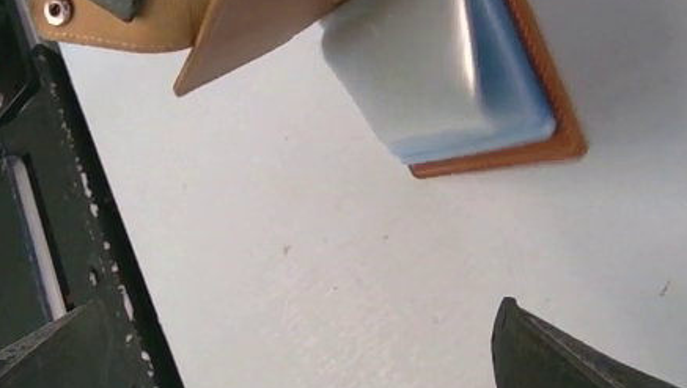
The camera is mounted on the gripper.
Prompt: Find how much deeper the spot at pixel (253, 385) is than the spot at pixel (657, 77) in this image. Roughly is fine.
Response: Approx. 50 mm.

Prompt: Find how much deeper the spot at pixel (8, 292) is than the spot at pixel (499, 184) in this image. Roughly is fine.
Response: Approx. 147 mm.

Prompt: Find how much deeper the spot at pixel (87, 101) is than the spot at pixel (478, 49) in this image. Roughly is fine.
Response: Approx. 260 mm.

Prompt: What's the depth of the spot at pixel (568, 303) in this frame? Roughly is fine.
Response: Approx. 260 mm.

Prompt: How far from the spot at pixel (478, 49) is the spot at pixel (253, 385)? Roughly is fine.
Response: Approx. 196 mm.

